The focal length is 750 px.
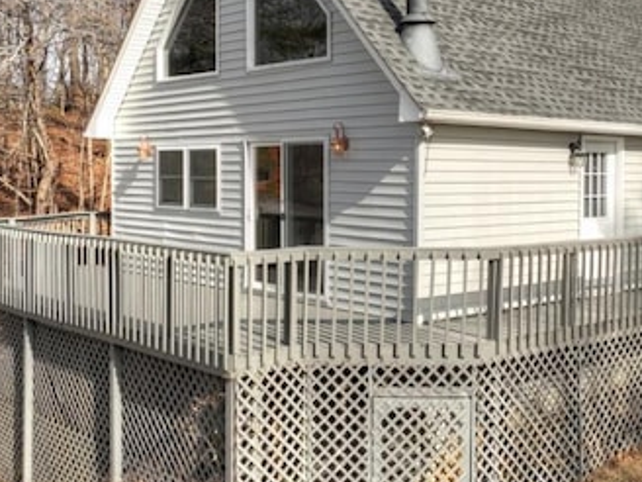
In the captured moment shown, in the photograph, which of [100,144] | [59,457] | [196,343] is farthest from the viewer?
[100,144]

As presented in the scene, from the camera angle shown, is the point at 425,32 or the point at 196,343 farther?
the point at 425,32

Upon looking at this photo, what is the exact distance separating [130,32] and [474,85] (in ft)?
19.6

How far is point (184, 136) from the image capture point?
11.4 meters

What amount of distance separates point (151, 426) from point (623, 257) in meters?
5.23

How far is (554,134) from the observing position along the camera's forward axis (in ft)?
30.0

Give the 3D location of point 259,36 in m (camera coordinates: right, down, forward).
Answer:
(-0.79, -2.71, 9.97)

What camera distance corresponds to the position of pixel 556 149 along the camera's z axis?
9235 millimetres

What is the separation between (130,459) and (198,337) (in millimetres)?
2343

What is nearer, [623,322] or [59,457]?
[623,322]

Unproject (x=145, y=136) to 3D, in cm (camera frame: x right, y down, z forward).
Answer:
(-270, -166, 1211)

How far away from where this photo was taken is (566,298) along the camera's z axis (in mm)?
7296

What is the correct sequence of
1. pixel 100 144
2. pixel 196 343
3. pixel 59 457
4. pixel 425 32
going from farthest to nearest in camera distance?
pixel 100 144 → pixel 59 457 → pixel 425 32 → pixel 196 343

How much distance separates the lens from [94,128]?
41.0ft

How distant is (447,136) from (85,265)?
425 centimetres

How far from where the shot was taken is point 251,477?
6.72m

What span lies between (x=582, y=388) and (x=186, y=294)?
160 inches

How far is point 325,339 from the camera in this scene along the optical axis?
22.6 ft

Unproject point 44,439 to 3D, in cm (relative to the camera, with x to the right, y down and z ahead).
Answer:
(-345, 249, 1017)

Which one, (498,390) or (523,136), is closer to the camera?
(498,390)

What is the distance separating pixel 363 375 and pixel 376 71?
11.3 ft

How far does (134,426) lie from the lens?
27.6 feet

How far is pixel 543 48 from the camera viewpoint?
9906mm
